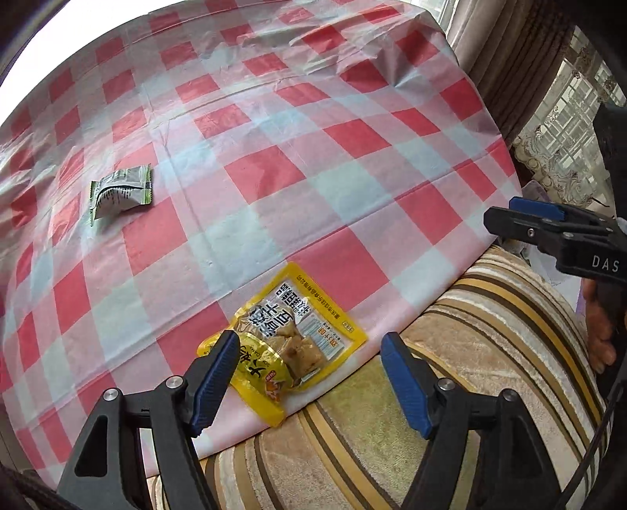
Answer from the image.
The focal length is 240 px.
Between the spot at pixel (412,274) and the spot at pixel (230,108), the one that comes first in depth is the spot at pixel (412,274).
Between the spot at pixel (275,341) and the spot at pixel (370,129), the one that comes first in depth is the spot at pixel (275,341).
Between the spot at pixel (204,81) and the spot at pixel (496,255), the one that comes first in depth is the spot at pixel (496,255).
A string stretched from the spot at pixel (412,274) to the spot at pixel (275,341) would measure 114 mm.
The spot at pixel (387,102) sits 267 mm from the camera.
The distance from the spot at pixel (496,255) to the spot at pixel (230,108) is 336 mm.
